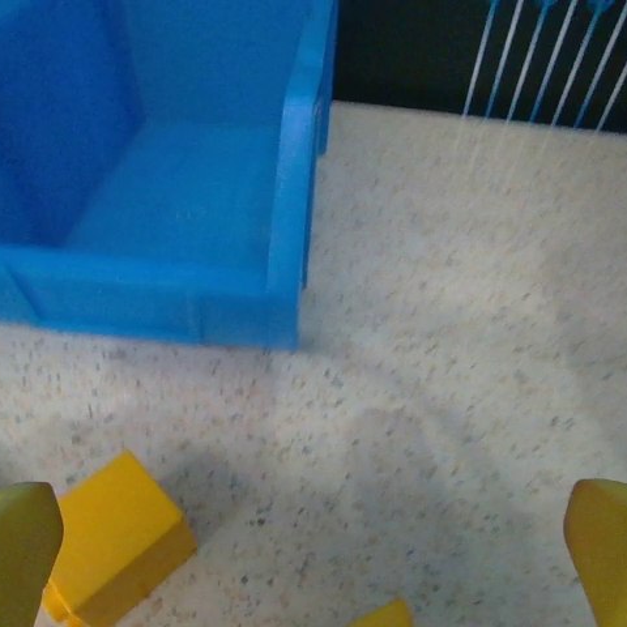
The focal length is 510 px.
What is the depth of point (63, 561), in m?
0.144
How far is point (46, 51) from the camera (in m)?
0.251
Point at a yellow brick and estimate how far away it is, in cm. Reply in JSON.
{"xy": [128, 538], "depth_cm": 14.9}
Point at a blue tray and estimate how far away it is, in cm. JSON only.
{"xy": [99, 166], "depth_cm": 31.4}
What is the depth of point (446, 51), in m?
0.404
